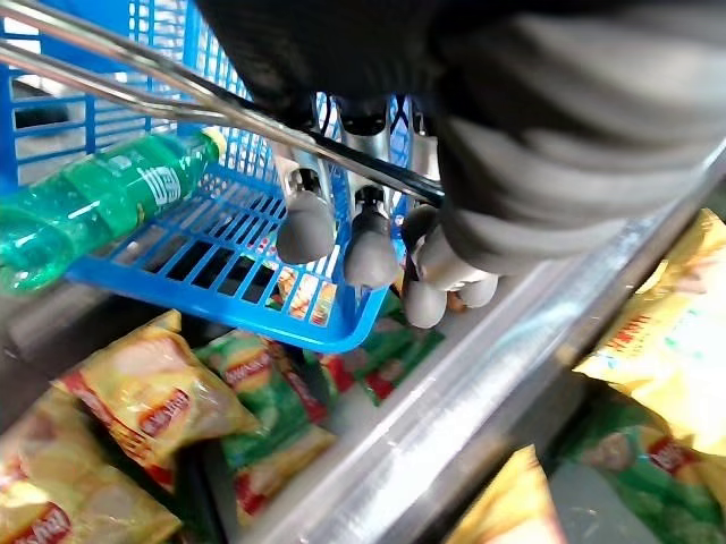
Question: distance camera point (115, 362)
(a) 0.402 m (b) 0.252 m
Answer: (a) 0.402 m

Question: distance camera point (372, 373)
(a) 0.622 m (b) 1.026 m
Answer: (a) 0.622 m

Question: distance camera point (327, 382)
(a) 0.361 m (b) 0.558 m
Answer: (b) 0.558 m

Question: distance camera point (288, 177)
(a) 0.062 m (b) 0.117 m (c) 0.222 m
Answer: (b) 0.117 m

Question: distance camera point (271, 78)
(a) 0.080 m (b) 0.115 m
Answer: (a) 0.080 m

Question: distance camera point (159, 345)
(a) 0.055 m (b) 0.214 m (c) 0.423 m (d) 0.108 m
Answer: (c) 0.423 m

